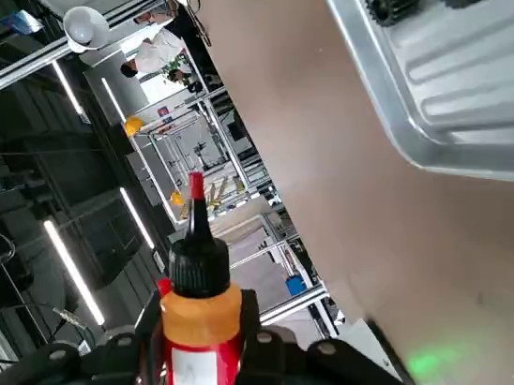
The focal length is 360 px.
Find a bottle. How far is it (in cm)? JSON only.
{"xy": [201, 303], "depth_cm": 12.5}
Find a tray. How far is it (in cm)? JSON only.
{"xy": [443, 72], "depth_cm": 16.1}
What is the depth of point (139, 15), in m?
1.17
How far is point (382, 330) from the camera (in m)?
0.60
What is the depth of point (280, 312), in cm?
131.3
